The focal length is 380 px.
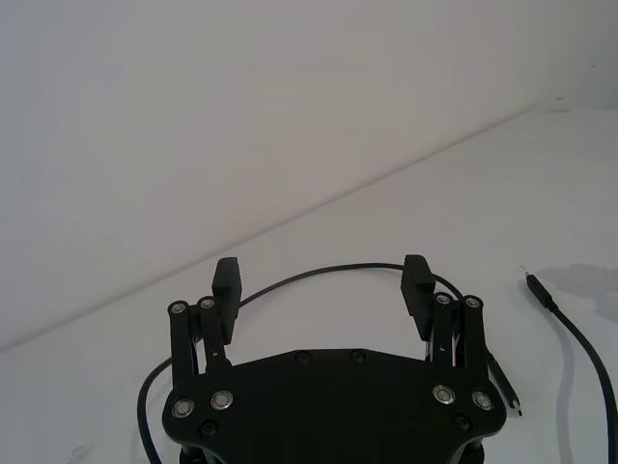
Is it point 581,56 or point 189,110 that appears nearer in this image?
point 189,110

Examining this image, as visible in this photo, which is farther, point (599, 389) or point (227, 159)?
point (227, 159)

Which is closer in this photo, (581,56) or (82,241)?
(82,241)

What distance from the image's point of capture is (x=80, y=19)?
1.073 ft

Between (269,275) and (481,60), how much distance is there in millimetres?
494

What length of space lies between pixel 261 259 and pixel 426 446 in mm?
384

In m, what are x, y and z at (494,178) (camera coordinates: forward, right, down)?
(0.528, 0.261, -0.077)

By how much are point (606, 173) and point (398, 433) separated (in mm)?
574

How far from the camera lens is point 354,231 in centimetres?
47.7

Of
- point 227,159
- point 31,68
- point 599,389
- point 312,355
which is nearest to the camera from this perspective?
point 312,355

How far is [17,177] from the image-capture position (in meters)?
0.343

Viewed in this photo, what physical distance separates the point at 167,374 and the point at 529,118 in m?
0.760

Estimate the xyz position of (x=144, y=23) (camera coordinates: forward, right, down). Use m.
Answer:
(0.353, -0.153, -0.197)

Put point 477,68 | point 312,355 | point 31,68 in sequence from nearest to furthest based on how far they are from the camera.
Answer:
point 312,355 < point 31,68 < point 477,68

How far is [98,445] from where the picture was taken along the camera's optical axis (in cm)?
29.3

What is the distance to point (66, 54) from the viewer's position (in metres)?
0.330

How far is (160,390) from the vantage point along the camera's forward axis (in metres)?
0.337

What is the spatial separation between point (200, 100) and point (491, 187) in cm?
38.4

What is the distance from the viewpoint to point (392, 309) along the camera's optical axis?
1.164 feet

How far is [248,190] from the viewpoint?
1.585 ft

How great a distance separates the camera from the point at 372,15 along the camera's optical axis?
477mm

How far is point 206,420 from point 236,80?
392mm

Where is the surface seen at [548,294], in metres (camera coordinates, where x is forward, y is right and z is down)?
(0.318, 0.203, 0.051)
